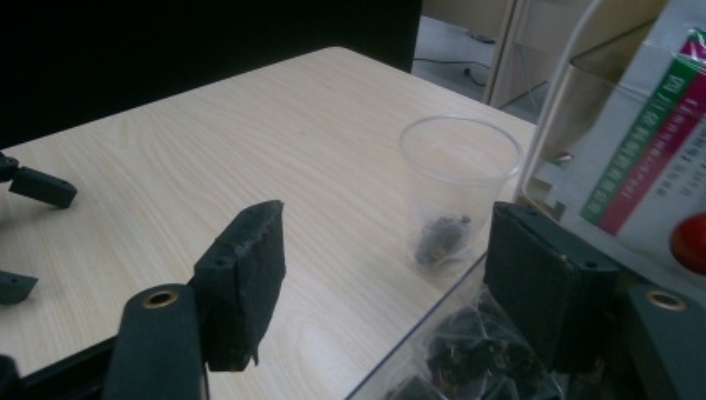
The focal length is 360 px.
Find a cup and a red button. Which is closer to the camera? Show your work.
Cup: at (457, 190), depth: about 19.7 cm
Red button: at (691, 242), depth: about 9.7 cm
Depths: 9.7 < 19.7
Answer: red button
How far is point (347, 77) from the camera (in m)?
0.500
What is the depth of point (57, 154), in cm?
37.4
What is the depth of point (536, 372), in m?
0.145
